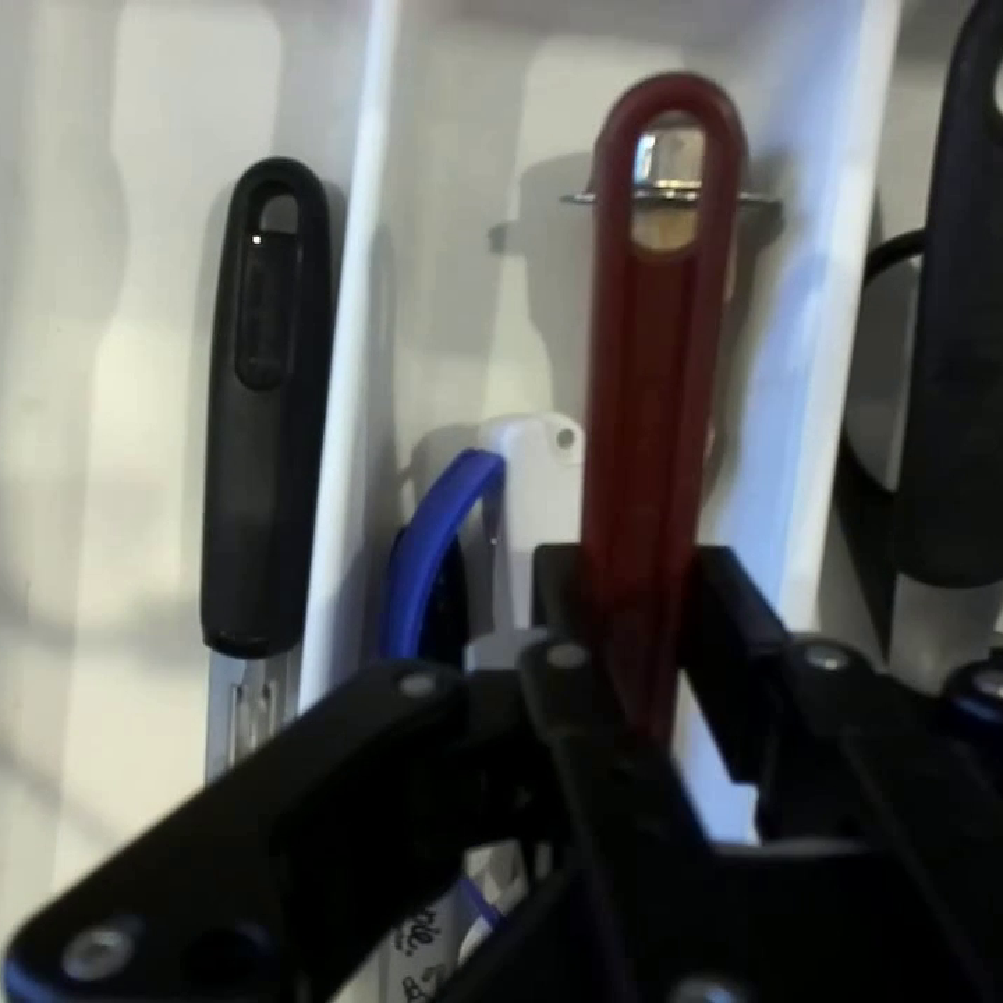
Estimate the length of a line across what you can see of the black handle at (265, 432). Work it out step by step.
Physical size ≈ 11.1 cm
Opposite edges: (251, 656), (284, 158)
Size in pixels = sqrt((284 - 251)^2 + (656 - 158)^2) = 499 px
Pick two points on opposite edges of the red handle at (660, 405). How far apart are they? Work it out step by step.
Physical size ≈ 1.8 cm
Opposite edges: (588, 396), (709, 411)
Size in pixels = sqrt((709 - 588)^2 + (411 - 396)^2) = 122 px
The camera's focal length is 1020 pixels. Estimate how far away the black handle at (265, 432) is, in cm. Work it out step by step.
Depth = focal length * physical size / size in pixels = 1020 * 11.1 / 499 = 22.7 cm
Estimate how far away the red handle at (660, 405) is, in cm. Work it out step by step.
Depth = focal length * physical size / size in pixels = 1020 * 1.8 / 122 = 15.0 cm
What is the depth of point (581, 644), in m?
0.133
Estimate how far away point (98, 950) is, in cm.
8.2
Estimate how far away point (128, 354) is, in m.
0.246
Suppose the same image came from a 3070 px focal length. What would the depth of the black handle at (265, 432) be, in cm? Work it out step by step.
Depth = focal length * physical size / size in pixels = 3070 * 11.1 / 499 = 68.3 cm
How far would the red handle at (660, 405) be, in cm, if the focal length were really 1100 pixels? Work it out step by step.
Depth = focal length * physical size / size in pixels = 1100 * 1.8 / 122 = 16.2 cm
